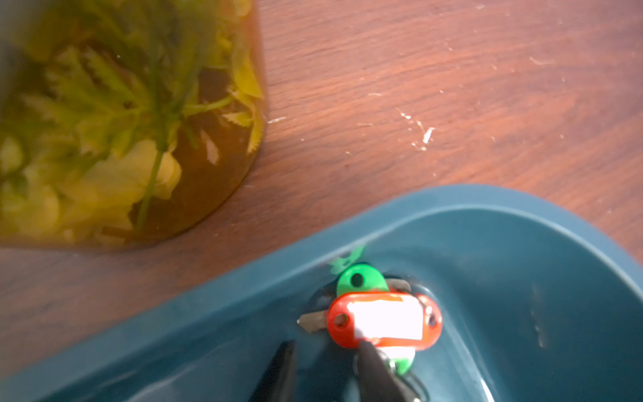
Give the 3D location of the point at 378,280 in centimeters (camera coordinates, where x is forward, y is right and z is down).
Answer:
(9.7, 2.5, 2.7)

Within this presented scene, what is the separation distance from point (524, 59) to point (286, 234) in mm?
188

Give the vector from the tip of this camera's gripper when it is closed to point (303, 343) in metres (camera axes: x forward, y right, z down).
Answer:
(0.002, -0.008, 0.002)

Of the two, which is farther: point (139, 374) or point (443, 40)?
point (443, 40)

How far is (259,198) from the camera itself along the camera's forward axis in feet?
0.367

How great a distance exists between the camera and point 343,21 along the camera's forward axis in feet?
0.457

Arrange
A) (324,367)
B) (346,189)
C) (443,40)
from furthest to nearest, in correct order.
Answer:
(443,40) → (346,189) → (324,367)

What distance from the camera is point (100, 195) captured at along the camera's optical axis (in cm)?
7.3

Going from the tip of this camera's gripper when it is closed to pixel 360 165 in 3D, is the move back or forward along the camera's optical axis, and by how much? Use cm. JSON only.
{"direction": "forward", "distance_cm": 2.6}

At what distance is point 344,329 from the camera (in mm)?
91

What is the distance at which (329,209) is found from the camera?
0.376 ft

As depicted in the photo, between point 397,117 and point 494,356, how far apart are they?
119 mm

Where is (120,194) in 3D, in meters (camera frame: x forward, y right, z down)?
(0.076, -0.068, -0.006)

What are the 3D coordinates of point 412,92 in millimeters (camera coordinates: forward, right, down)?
(134, 54, -67)

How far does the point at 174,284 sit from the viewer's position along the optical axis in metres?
0.100

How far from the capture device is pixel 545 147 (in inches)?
5.35

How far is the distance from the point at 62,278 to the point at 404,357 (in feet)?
0.486

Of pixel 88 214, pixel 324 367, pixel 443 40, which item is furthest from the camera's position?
pixel 443 40

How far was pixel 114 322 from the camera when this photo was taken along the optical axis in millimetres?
94

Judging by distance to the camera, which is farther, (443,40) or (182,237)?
(443,40)

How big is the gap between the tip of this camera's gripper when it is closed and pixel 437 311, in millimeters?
51

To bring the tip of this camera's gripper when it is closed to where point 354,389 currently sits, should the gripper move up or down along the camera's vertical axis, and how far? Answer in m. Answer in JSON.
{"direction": "down", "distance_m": 0.020}

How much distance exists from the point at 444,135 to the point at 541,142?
0.204ft

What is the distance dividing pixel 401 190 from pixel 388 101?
5.1 centimetres

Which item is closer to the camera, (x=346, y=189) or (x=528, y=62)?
(x=346, y=189)

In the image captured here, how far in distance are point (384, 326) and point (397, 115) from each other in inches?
4.12

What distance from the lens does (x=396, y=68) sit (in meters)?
0.137
